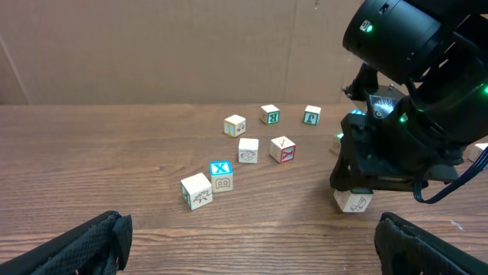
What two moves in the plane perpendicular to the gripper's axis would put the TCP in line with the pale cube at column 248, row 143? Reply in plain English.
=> Move the gripper 0.006 m right and 0.112 m down.
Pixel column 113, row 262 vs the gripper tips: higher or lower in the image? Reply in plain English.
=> In the image, pixel column 113, row 262 appears lower than the gripper tips.
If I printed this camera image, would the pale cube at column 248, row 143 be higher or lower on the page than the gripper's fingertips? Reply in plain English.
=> In the camera image, the pale cube at column 248, row 143 appears higher than the gripper's fingertips.
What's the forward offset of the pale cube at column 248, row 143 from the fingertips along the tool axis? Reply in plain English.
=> About 0.285 m.
